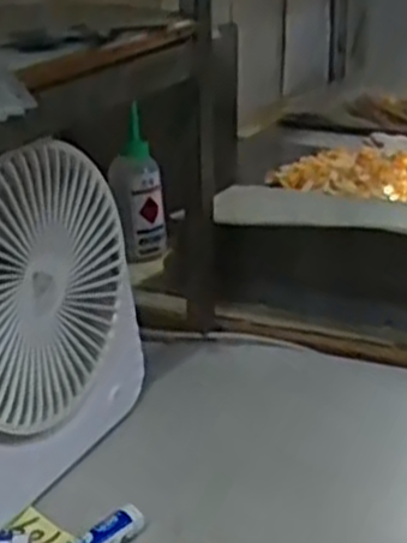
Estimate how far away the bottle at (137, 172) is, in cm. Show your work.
Edges: (130, 107), (166, 249)
Physical size ≈ 14.0 cm
Size in pixels = √((166 − 130)² + (249 − 107)²) = 146 px
Focal length ≈ 910 px
Distance = focal length × physical size ÷ size in pixels = 910 × 14.0 ÷ 146 = 87.3 cm
